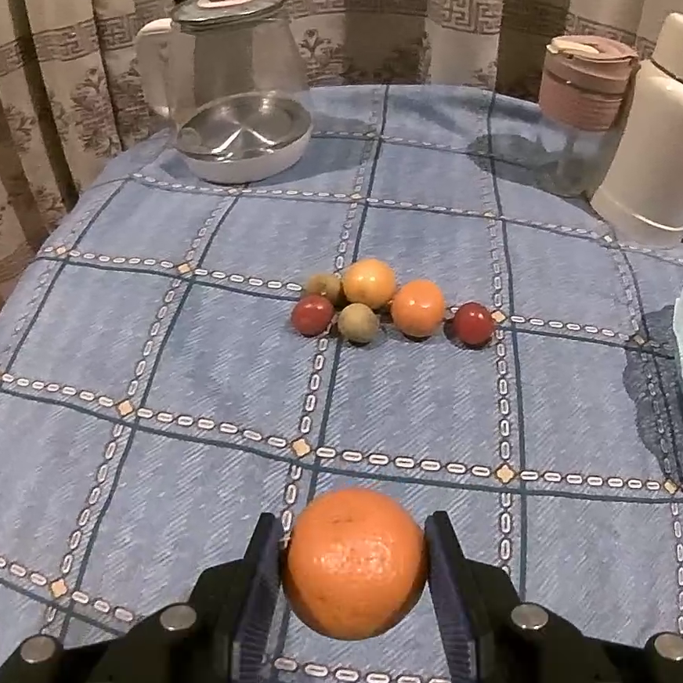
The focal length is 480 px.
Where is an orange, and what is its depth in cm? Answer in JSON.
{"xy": [355, 572], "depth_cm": 9.3}
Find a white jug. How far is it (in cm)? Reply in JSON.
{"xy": [681, 117], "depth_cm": 30.2}
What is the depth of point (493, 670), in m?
0.063
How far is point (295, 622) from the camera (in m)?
0.234
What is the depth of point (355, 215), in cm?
40.9
